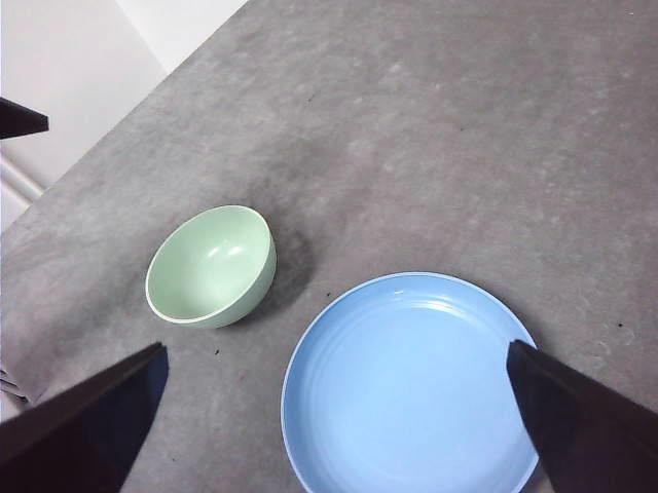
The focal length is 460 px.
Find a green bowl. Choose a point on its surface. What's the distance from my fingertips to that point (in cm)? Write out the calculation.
Where the fingertips would meet: at (340, 356), depth ≈ 12.3 cm
Green bowl: at (211, 271), depth ≈ 51.5 cm
Ahead = object depth − fingertip depth = 51.5 − 12.3 = 39.2 cm
Right of the fingertips ≈ -14.1 cm
Down from the fingertips ≈ 0.0 cm
Straight-line distance = √(ahead² + right² + down²) = √(39.2² + (-14.1)² + 0.0²) = 41.7 cm
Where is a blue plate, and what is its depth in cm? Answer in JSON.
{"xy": [398, 405], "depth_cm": 36.0}
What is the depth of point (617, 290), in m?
0.361
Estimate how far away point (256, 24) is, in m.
0.830
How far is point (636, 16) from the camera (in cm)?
52.5
